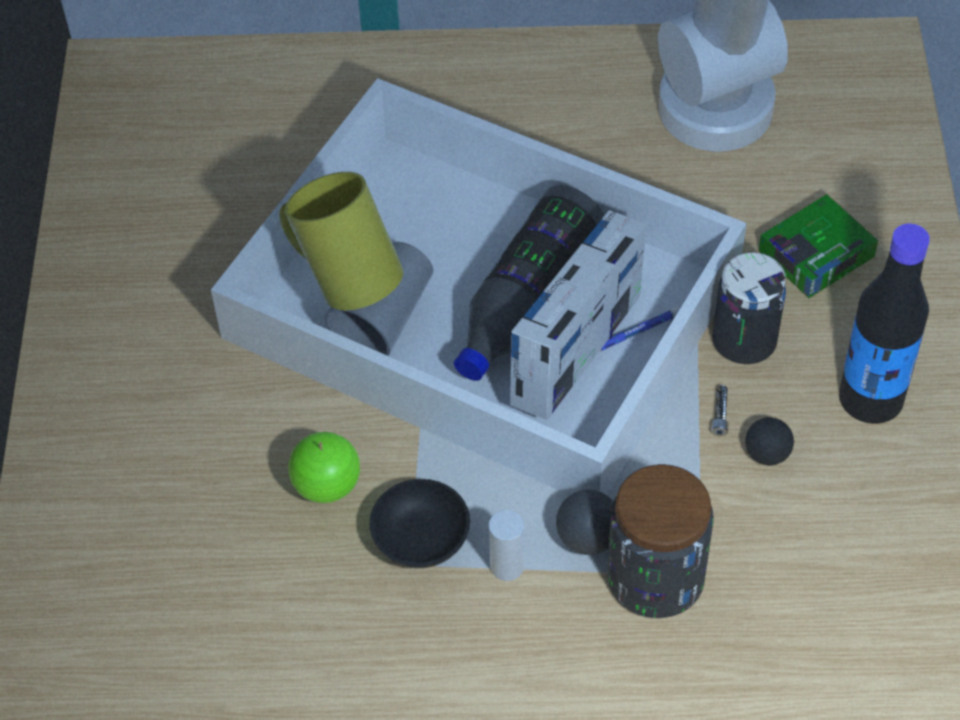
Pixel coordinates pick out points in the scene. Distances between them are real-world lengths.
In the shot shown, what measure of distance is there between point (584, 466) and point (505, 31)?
0.59m

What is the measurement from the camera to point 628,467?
174.2 centimetres

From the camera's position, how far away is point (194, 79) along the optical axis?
2.03 metres

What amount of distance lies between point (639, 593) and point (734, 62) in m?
0.56

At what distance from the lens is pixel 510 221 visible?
1.91 metres

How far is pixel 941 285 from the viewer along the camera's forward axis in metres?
1.85

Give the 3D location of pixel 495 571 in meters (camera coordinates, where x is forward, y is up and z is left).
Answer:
(1.672, -0.182, -0.013)

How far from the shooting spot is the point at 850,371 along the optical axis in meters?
1.73

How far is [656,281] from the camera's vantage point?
1.86m

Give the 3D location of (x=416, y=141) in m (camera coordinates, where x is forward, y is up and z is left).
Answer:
(1.952, 0.220, 0.064)

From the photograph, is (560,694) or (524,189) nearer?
(560,694)

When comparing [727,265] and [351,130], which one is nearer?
[727,265]

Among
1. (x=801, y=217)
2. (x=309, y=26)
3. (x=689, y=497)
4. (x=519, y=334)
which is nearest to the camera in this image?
(x=689, y=497)

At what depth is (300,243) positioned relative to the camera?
173.5cm

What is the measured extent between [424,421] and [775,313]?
0.33 meters

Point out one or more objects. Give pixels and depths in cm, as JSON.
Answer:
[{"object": "ball", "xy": [585, 521], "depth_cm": 164.9}, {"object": "bowl", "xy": [419, 523], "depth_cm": 170.8}]

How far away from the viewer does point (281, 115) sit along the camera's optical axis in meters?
2.00

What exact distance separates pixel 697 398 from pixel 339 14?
1.82m
